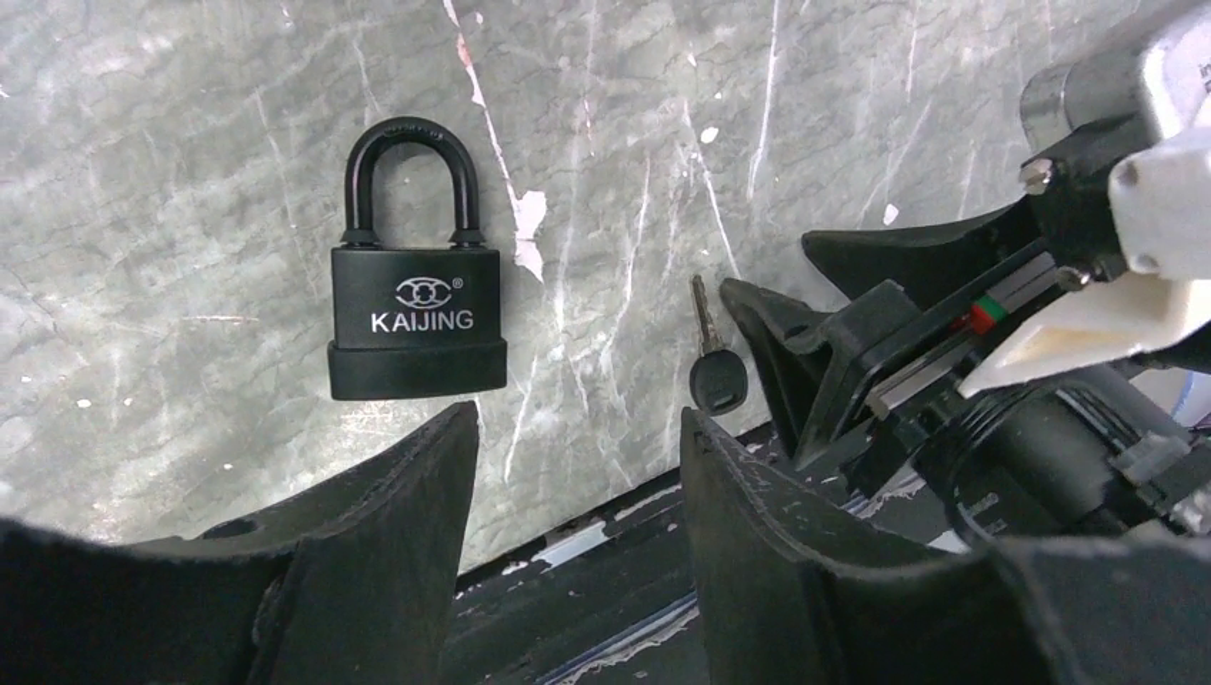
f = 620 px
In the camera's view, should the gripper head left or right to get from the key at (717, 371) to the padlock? left
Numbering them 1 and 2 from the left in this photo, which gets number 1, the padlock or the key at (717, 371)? the padlock
